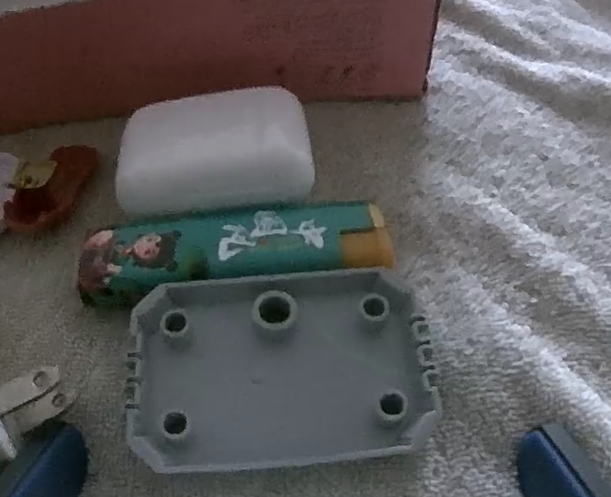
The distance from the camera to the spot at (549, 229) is 14 cm.
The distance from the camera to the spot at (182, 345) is 11 cm.
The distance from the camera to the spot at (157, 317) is 11 cm.
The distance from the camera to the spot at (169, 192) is 13 cm.
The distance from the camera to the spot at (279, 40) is 15 cm.
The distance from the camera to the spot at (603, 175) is 16 cm.
